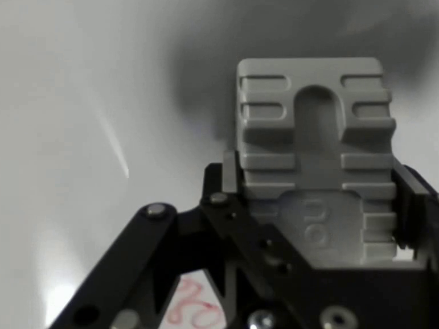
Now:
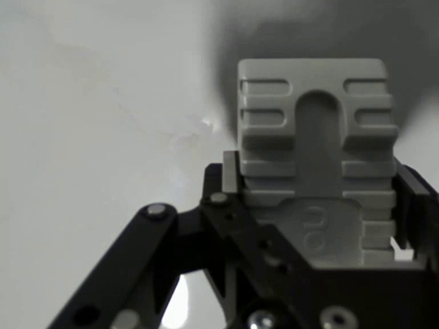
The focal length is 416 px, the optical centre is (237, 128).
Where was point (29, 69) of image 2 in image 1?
out of view
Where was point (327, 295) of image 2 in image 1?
on the gripper
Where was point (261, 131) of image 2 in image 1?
moved
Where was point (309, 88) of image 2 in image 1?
moved
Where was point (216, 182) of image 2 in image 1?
on the gripper
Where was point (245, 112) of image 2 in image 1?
moved
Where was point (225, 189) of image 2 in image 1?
on the gripper
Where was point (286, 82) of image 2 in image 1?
moved
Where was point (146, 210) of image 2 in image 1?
on the gripper
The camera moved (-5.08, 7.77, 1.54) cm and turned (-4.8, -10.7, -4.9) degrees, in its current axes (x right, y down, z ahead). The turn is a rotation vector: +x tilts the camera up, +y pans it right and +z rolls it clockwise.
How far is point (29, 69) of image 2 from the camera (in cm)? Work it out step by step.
In image 1: out of view, so can't triangulate
Depth ≈ 20.1 cm
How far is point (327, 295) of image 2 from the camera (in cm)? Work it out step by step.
In image 1: it moves with the camera, so can't triangulate
Depth ≈ 8.1 cm
